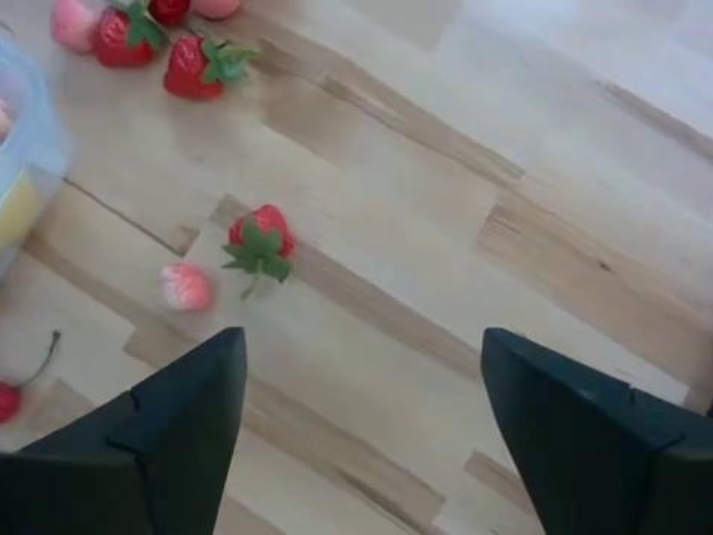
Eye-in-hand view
In camera coordinates, the surface at (612,397) has a depth of 7.5 centimeters.
From where the picture was taken, the surface at (391,26) is about 28.3 centimeters away.
A string stretched from the surface at (548,508) to the surface at (391,26) would measure 27.0 centimeters.
The segment joining the surface at (455,61) and the surface at (153,223) has a length of 19.4 centimeters.
From the lens, the surface at (153,223) is about 25.8 centimeters away.
The z-distance from the camera to the surface at (548,508) is 8.5 centimeters.
The distance between the lens and the surface at (6,238) is 23.9 centimeters.
By my estimate, the surface at (263,61) is 27.5 centimeters from the camera.
